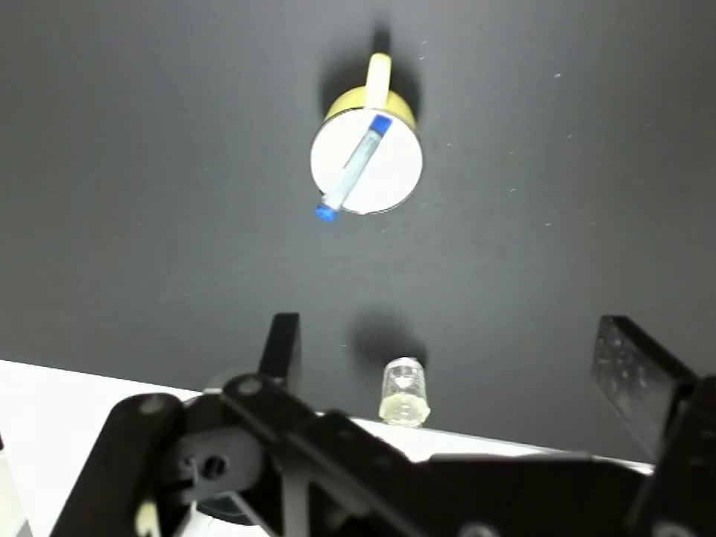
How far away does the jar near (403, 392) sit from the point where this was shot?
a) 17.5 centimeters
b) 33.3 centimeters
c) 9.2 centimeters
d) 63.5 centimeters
d) 63.5 centimeters
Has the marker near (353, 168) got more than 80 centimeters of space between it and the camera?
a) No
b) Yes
a) No
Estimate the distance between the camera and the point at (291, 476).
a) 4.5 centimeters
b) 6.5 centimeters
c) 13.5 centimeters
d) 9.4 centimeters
d) 9.4 centimeters
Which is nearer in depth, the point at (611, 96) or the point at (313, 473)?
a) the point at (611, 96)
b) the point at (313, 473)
b) the point at (313, 473)
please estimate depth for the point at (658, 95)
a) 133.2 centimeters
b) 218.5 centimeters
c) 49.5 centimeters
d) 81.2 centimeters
c) 49.5 centimeters
